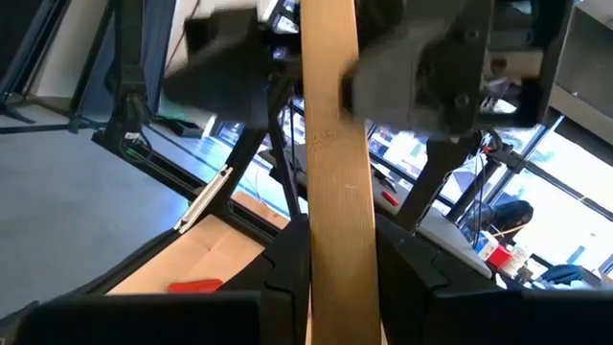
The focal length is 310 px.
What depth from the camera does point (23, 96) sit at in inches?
88.36

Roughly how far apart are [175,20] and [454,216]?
3.300 metres

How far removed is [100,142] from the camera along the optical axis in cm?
62.7

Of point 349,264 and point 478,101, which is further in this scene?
point 478,101

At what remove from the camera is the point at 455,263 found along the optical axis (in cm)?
6.9

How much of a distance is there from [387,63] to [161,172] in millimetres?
641

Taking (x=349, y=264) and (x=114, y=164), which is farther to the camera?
(x=114, y=164)

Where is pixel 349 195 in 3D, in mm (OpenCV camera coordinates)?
(11, 7, 90)

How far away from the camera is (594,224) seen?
3.189 m

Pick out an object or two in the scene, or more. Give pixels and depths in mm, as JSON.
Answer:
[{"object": "wooden utensil", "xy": [329, 182], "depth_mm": 91}]

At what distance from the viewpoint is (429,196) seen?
54.5cm

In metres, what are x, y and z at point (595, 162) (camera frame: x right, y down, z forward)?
(2.876, -0.099, 3.108)

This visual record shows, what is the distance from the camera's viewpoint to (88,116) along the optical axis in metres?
2.511

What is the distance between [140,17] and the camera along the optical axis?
1.899 feet

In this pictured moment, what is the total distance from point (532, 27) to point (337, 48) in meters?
0.097

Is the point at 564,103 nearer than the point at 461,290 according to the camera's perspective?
No

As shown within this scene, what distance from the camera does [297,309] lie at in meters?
0.066

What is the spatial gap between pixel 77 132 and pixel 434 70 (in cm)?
283.8
